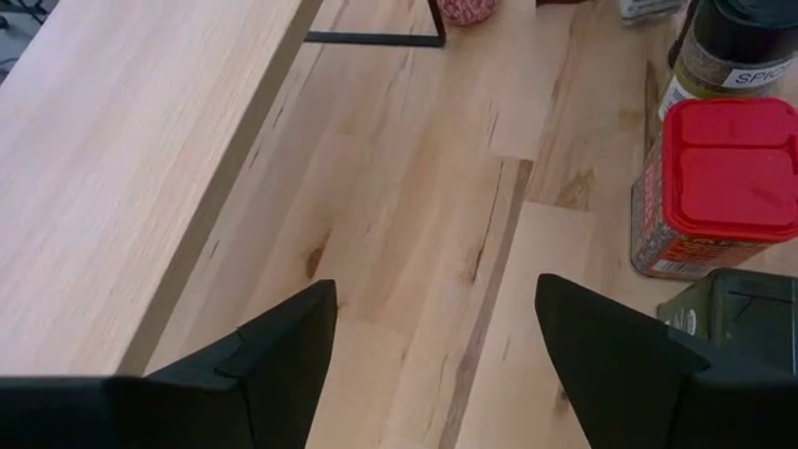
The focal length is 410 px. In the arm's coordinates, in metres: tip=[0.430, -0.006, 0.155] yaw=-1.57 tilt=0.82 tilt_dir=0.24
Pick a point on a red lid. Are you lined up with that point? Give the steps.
Red lid: pixel (730, 147)
Spot straight below the gripper: (484, 364)
Error right in the picture ≈ 0.117 m
Error up in the picture ≈ 0.074 m
Picture right, in the arm's axes = (cos(yaw), sin(yaw)) = (cos(-1.57), sin(-1.57)) = (0.001, -1.000)
Picture up, in the arm's axes = (-sin(yaw), cos(yaw)) = (1.000, 0.001)
Move = error right * picture right + error up * picture up = 0.117 * (0.001, -1.000) + 0.074 * (1.000, 0.001) = (0.074, -0.117) m
Goal = tip + move = (0.430, -0.006) + (0.074, -0.117) = (0.504, -0.123) m
Distance to move = sqrt(0.074^2 + (-0.117)^2) = 0.138 m
Lined up (within 0.02 m)? 0.138 >= 0.02, so no
